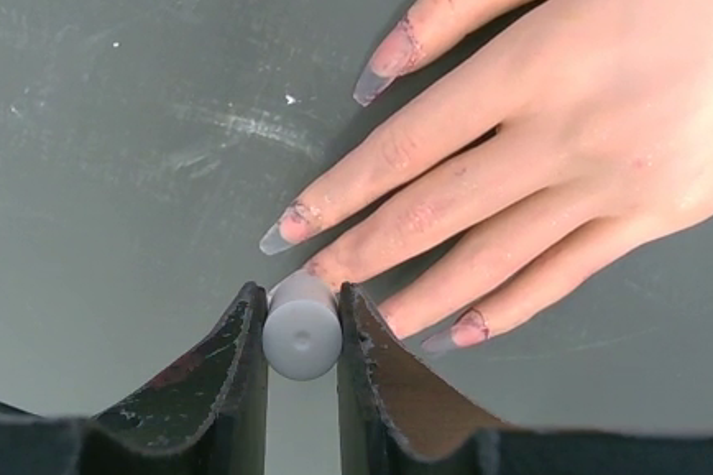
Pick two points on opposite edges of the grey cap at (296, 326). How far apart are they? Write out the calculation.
Real size ≈ 1.4 cm
Edges: (265, 326), (339, 326)
Size in the image = 339 − 265 = 74 px
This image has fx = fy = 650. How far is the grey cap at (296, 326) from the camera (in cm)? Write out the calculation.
Depth = focal length × real size / size in the image = 650 × 1.4 / 74 = 12.3 cm
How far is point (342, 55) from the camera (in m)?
0.189
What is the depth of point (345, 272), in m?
0.185
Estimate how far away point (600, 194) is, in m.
0.159
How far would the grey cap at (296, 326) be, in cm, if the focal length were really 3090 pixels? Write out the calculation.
Depth = focal length × real size / size in the image = 3090 × 1.4 / 74 = 58.5 cm
